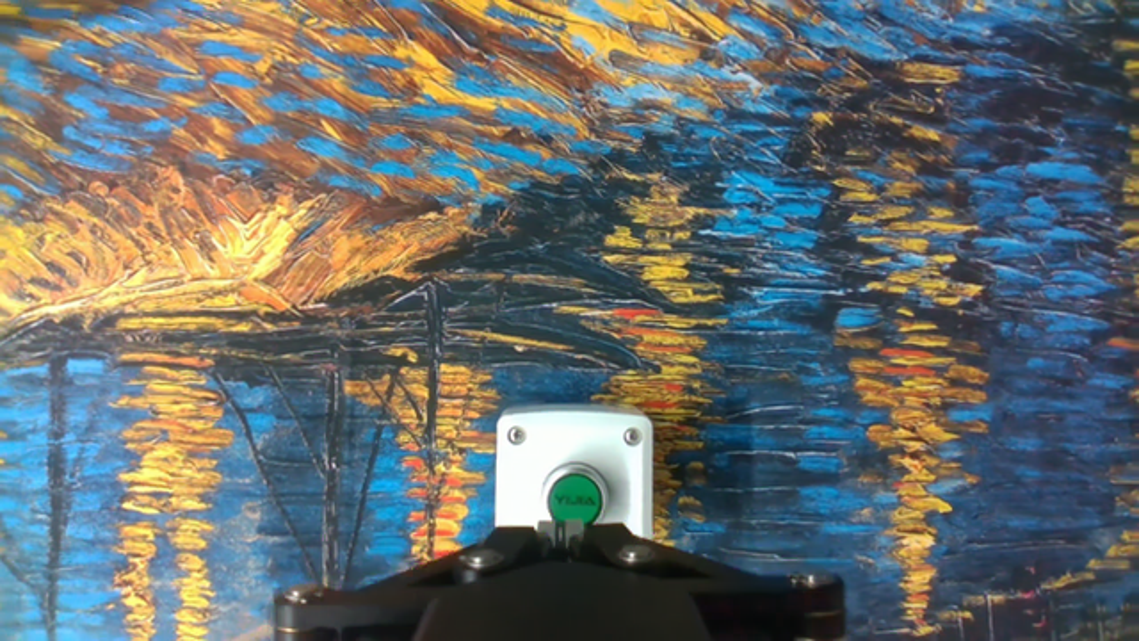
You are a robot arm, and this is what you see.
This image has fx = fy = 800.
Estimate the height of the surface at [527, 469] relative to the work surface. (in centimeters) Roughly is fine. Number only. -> 7
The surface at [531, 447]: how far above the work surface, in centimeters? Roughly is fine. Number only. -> 7
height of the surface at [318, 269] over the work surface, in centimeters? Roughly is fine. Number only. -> 0
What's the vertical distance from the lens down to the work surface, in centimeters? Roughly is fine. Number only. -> 42
